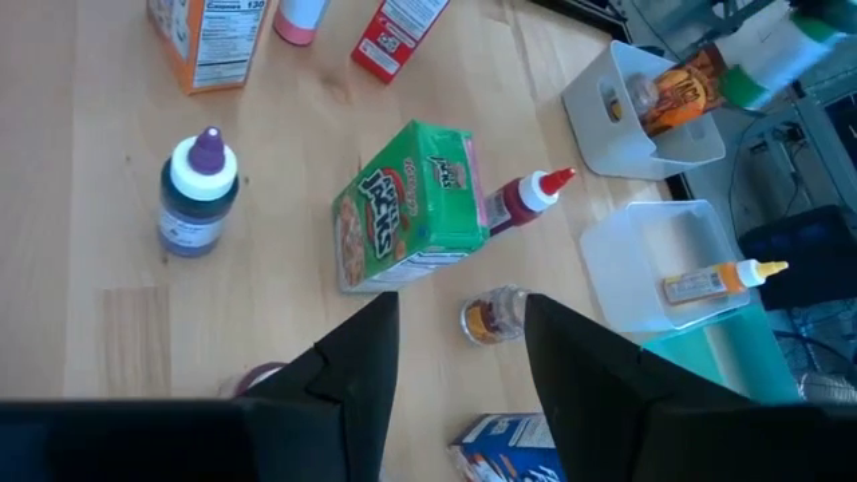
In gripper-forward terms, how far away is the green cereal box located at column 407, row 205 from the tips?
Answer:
Roughly 13.7 centimeters ahead of the tips.
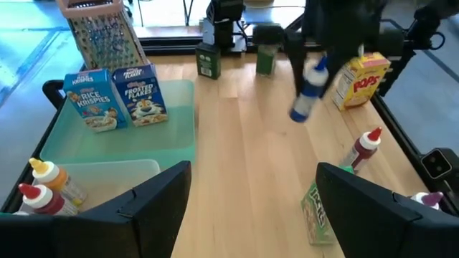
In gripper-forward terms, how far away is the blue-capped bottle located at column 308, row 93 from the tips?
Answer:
Roughly 23.4 centimeters ahead of the tips.
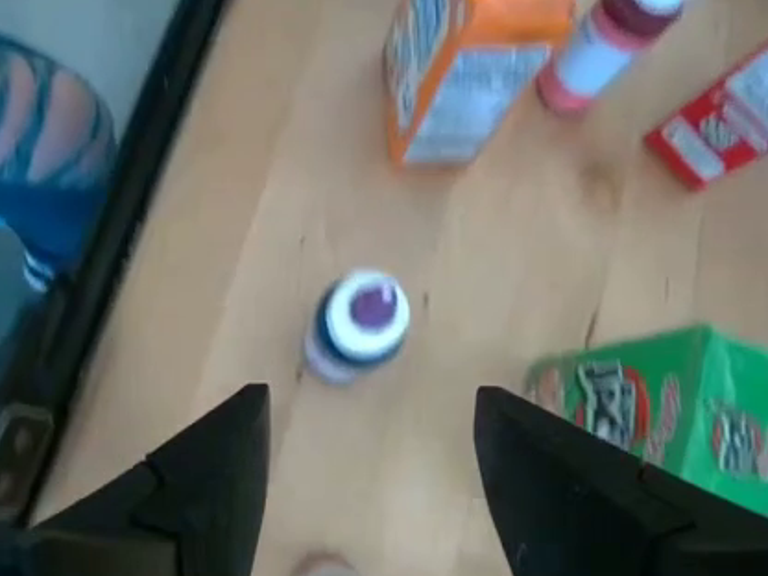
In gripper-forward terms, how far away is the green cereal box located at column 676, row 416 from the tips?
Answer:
Roughly 6.9 centimeters ahead of the tips.
